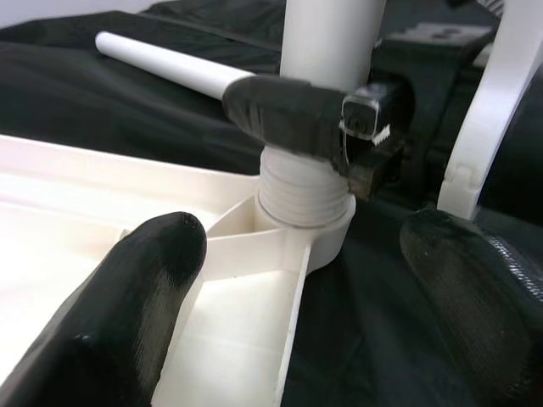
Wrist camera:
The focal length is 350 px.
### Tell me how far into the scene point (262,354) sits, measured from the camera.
approximately 16.7 centimeters

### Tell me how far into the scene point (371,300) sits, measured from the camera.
approximately 20.1 centimeters

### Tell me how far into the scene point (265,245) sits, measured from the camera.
approximately 19.0 centimeters

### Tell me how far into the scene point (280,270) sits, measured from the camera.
approximately 20.4 centimeters

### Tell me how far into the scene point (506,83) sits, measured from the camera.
approximately 8.6 centimeters

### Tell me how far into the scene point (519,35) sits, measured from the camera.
approximately 8.1 centimeters

